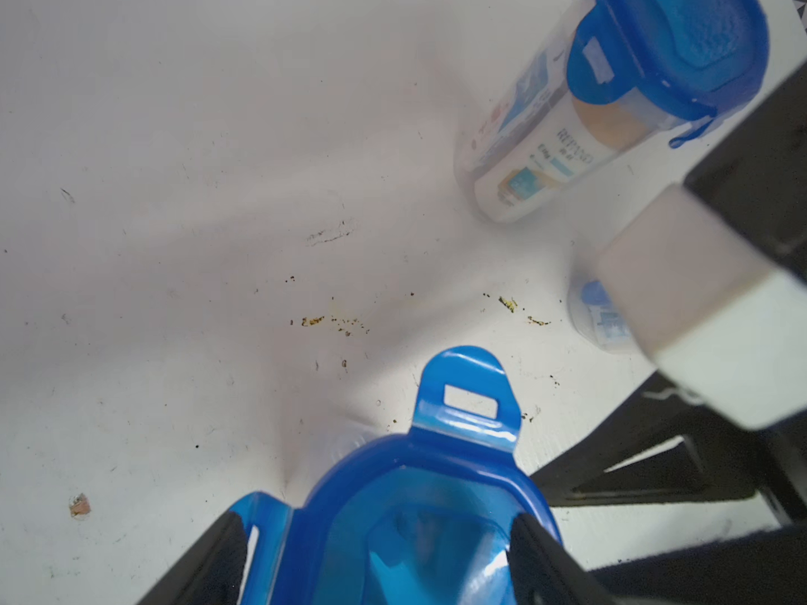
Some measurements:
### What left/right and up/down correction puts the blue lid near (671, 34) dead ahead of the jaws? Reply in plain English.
In its own frame, the gripper should go toward the blue lid near (671, 34) by 12.4 cm to the right and 11.3 cm up.

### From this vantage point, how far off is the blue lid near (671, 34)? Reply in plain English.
As far as I can tell, the blue lid near (671, 34) is 15.0 cm from the camera.

